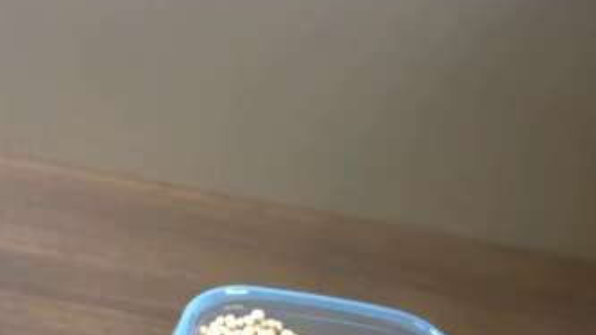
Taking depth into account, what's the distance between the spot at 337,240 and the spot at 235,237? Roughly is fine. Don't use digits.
one hundred seven millimetres
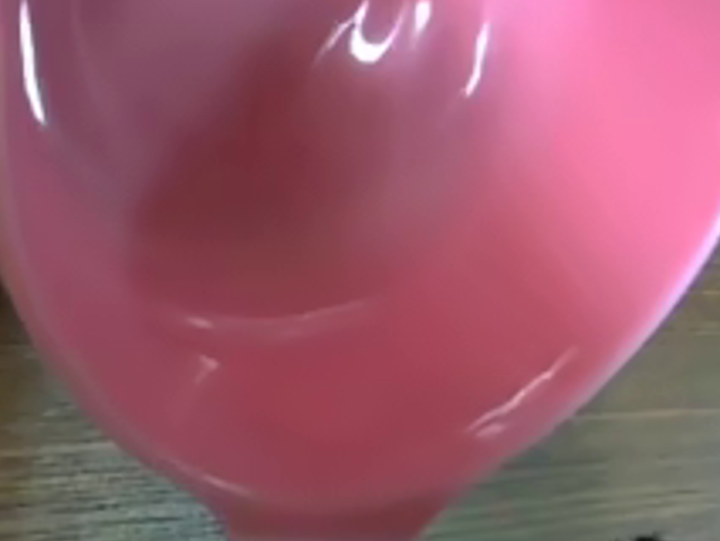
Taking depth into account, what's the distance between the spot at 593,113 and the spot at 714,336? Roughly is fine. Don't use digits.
seventy-seven millimetres
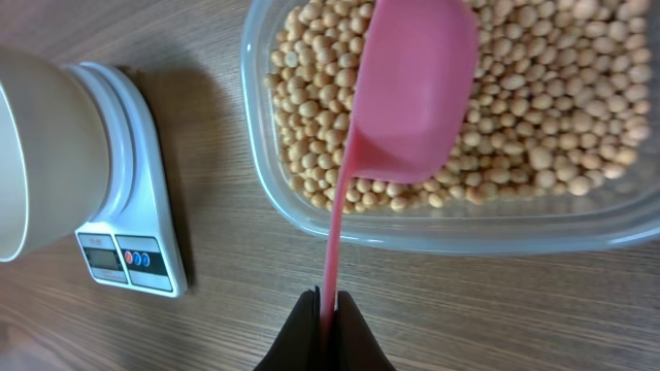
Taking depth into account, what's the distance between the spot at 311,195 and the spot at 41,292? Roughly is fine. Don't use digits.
five hundred fifty-four millimetres
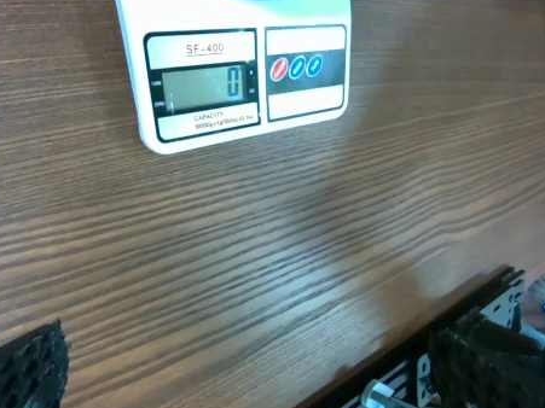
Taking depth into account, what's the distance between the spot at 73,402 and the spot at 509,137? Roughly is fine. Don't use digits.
five hundred millimetres
